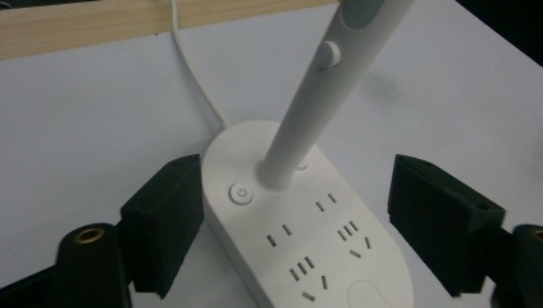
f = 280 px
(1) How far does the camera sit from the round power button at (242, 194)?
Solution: around 182 millimeters
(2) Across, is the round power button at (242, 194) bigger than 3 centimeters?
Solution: no
